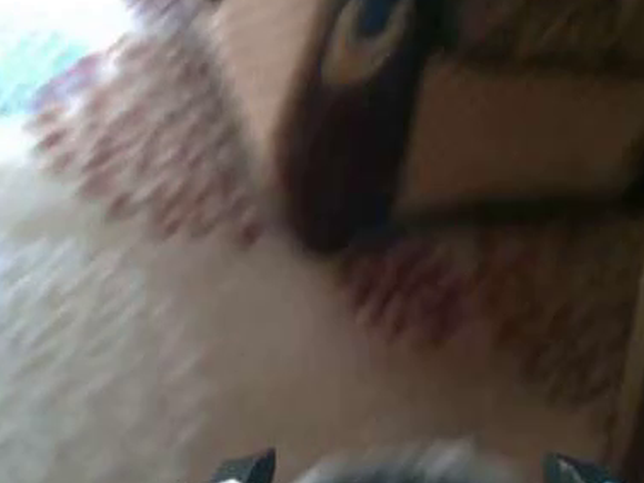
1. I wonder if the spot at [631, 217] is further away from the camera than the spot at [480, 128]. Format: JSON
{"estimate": true}
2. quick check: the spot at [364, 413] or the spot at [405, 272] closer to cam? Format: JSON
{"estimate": "spot at [364, 413]"}
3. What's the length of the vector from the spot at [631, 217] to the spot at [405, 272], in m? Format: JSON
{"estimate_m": 0.527}
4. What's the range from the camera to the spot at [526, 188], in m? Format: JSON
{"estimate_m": 0.930}
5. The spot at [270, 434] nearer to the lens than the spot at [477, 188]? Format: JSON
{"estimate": true}
